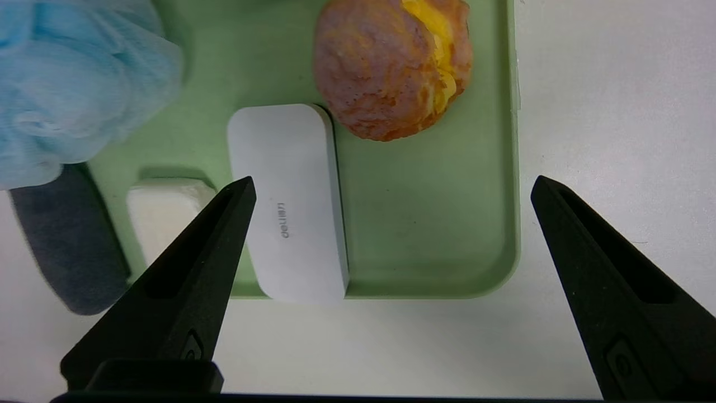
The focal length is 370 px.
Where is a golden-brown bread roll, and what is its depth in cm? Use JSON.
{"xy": [391, 45], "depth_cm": 14.5}
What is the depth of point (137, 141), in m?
0.259
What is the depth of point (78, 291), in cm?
26.5
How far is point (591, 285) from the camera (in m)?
0.091
